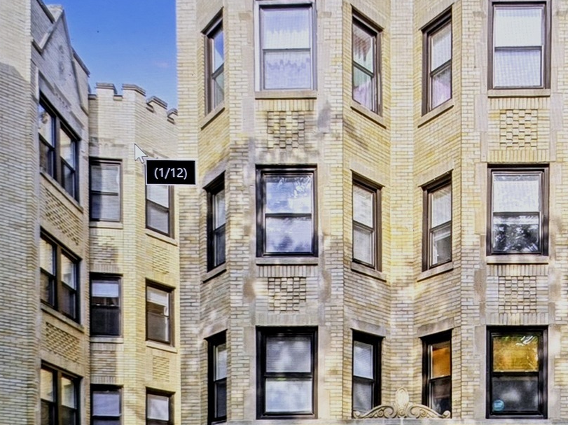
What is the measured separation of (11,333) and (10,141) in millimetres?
4648

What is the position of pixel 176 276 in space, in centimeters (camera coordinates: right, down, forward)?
(-350, 212, 2315)

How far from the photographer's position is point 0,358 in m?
16.6

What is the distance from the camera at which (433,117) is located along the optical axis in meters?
15.7

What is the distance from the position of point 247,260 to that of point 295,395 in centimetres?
304

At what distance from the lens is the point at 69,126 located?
68.2 ft

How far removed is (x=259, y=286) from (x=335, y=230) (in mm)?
2015

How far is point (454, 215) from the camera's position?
14.9 metres

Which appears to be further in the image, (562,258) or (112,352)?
(112,352)

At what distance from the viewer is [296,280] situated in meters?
14.7

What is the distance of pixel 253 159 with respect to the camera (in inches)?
601

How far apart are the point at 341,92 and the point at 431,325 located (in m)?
5.49

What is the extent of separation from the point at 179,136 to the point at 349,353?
690 centimetres

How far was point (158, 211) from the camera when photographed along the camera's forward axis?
75.8ft

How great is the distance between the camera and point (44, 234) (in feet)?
61.7

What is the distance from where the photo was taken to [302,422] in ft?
45.5

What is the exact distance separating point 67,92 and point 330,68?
9.13 m

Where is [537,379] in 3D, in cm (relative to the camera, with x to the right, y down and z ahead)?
(528, 347, 1382)

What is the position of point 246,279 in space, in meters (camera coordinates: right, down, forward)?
(-0.79, 1.42, 14.78)

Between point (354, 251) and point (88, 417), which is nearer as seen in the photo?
point (354, 251)

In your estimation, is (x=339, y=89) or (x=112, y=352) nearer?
(x=339, y=89)
